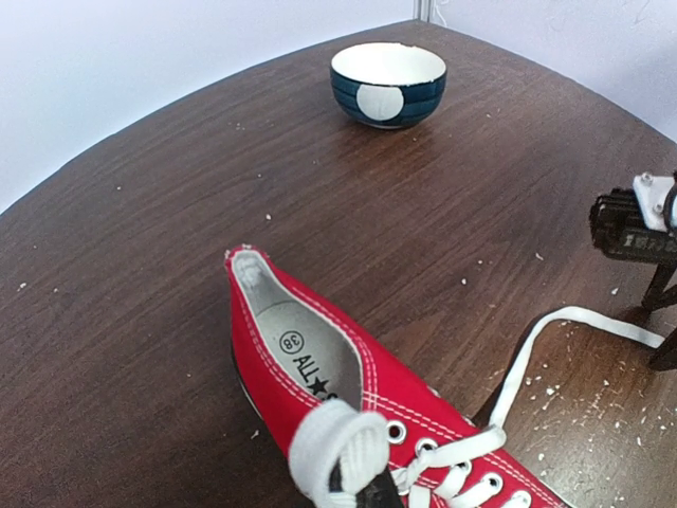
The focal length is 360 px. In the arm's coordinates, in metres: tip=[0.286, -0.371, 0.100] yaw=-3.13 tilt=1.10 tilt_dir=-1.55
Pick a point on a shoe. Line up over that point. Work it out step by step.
Shoe: at (353, 420)
Spot straight below the gripper: (351, 449)
Offset right in the picture ≈ 0.001 m
Offset up in the picture ≈ 0.005 m
Picture right, in the arm's axes = (cos(yaw), sin(yaw)) = (cos(-3.13), sin(-3.13)) = (-1.000, -0.012)
Picture up, in the arm's axes = (-sin(yaw), cos(yaw)) = (0.012, -1.000)
Move = offset right * picture right + offset up * picture up = 0.001 * (-1.000, -0.012) + 0.005 * (0.012, -1.000) = (-0.001, -0.005) m
New position = tip + move = (0.286, -0.371) + (-0.001, -0.005) = (0.285, -0.376) m
Length of the move = sqrt((-0.001)^2 + (-0.005)^2) = 0.005 m
Already lined up (within 0.02 m)? 0.005 < 0.02, so yes
